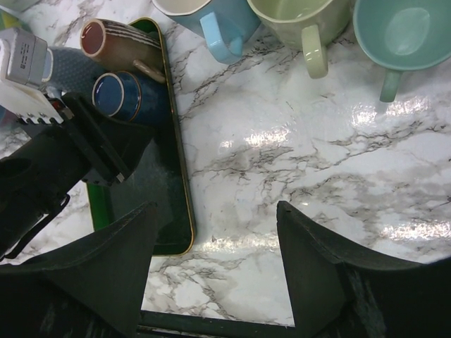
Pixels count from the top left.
If the dark blue mug @ (127, 96) were dragged vertically to the bottom of the photo, would the bottom-left quarter contain it? -> yes
Tapping the handle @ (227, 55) on its left side as the camera sees it: will that move the handle away from the brown mug @ (118, 46)? -> yes
If the brown mug @ (118, 46) were spun around to face directly away from the handle, which side of the picture would it be facing, left or right? -> left
